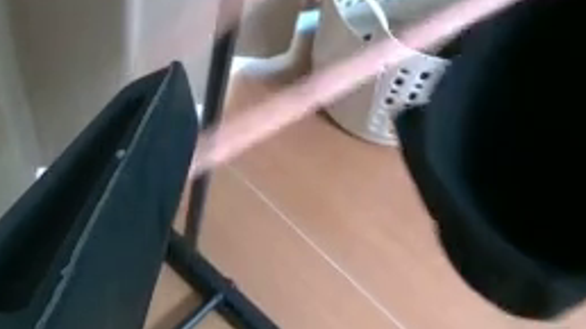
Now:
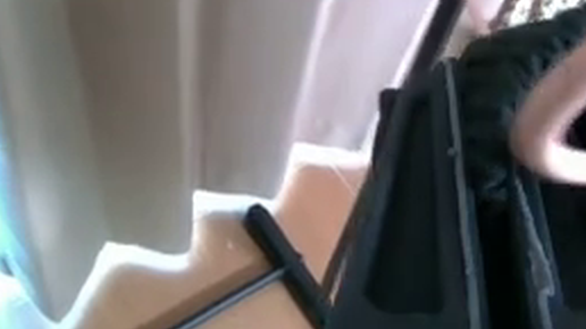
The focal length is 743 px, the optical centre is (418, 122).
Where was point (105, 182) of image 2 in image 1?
out of view
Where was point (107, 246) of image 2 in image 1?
out of view
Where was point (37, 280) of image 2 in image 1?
out of view
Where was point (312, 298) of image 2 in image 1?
[179, 254]
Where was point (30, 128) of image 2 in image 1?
out of view
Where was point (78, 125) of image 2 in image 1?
out of view
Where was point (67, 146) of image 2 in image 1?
out of view
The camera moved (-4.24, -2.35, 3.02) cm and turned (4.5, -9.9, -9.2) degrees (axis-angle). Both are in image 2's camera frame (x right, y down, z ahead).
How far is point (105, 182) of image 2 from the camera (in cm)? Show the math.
In image 1: out of view, so can't triangulate
Estimated depth ~ 97.9 cm
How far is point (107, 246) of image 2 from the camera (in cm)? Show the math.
In image 1: out of view, so can't triangulate
Estimated depth ~ 110.9 cm
